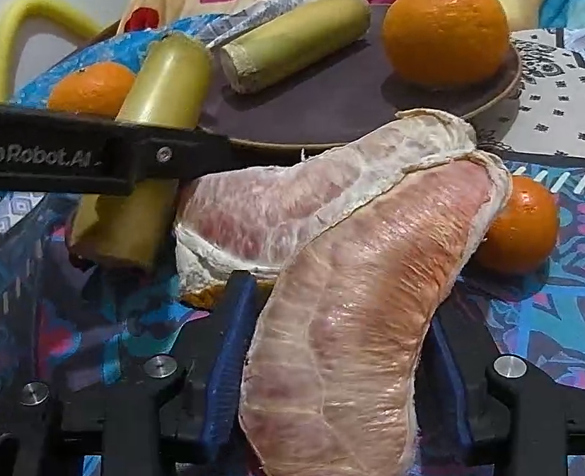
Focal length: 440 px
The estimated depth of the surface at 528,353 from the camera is 0.11 m.
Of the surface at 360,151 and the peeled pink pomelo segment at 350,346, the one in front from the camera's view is the peeled pink pomelo segment at 350,346.
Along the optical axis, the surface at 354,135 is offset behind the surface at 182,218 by 0.03 m.
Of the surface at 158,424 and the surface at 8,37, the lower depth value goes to the surface at 158,424.
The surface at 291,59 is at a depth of 0.23 m.
